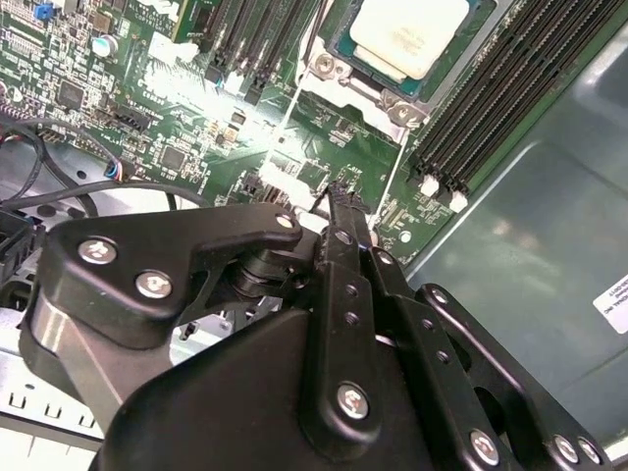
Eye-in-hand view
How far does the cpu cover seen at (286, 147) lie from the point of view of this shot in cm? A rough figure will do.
Roughly 22 cm.

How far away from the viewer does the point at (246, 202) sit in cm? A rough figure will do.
24 cm.

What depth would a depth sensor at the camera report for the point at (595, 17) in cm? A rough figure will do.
That's 18 cm.

